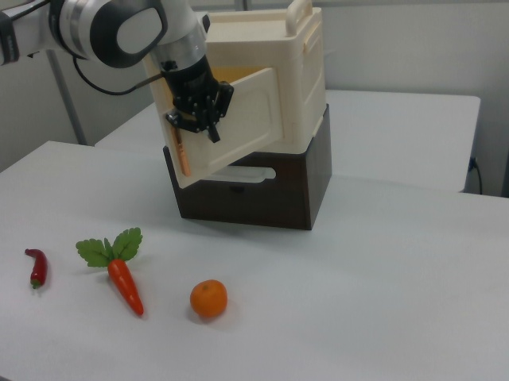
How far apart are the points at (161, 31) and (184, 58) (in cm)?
7.3
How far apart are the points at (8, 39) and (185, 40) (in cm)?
23.2
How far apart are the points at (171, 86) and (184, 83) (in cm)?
2.9
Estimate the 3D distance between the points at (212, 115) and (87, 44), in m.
0.268
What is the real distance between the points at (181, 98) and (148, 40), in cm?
16.3
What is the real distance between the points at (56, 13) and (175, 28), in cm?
15.8
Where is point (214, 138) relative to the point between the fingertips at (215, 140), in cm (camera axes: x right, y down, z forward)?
0.0, -0.1, -1.7
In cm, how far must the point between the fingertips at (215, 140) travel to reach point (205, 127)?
4.9
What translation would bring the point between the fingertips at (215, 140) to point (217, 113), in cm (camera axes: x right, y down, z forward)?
0.7, -4.4, -3.8
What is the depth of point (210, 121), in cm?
85.3
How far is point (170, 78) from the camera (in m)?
0.753
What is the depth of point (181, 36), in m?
0.700
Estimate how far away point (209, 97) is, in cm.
80.9
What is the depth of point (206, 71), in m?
0.764
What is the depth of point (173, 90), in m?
0.775
